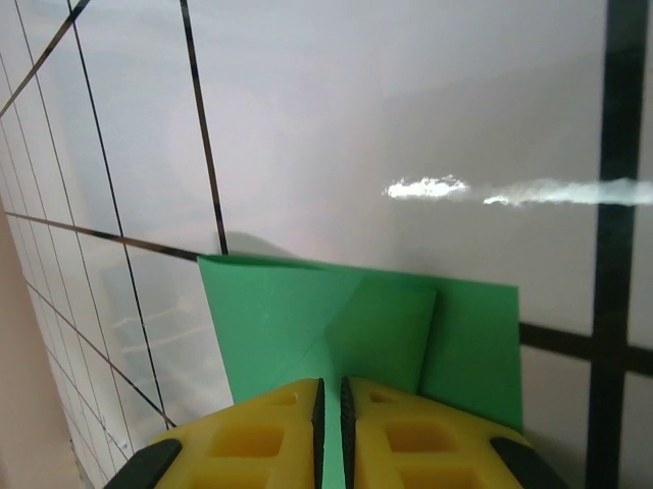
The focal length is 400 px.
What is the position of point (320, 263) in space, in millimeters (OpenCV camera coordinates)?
(-1, 3, 93)

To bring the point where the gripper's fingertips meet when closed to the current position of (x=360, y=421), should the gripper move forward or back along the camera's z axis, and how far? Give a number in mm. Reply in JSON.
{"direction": "back", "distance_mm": 25}

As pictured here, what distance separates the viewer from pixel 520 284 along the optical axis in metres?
0.060

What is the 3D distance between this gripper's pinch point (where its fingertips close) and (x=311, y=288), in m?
0.026

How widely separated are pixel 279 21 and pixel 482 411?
8.6cm

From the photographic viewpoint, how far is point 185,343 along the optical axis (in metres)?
0.170

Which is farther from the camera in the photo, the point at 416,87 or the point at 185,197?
the point at 185,197

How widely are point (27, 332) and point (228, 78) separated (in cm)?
68.9

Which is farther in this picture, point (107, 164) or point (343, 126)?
point (107, 164)

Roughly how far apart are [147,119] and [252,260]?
7.1cm

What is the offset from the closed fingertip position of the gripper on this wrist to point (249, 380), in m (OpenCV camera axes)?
(-0.027, 0.008, 0.038)

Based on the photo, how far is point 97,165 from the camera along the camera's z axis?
198 millimetres

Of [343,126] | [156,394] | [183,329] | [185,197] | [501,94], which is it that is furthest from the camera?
[156,394]

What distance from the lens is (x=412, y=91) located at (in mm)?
66

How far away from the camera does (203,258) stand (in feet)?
0.432

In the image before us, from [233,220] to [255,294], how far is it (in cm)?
2.2

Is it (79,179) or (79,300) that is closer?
(79,179)

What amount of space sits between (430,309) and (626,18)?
0.048 meters

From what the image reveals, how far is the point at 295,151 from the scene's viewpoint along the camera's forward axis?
0.090m

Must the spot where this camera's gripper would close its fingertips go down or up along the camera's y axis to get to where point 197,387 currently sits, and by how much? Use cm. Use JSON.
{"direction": "down", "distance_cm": 2.5}

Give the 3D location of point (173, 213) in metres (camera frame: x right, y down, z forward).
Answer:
(-0.055, -0.013, 0.145)

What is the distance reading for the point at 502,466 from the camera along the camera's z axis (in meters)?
0.055

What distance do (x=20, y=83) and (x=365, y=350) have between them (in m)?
0.328

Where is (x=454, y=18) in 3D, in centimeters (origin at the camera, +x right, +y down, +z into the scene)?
(1.9, -3.3, 5.8)

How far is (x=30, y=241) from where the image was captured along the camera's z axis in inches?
17.85

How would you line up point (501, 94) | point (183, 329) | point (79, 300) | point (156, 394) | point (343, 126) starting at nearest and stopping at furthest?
point (501, 94)
point (343, 126)
point (183, 329)
point (156, 394)
point (79, 300)

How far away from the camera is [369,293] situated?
8.3 cm
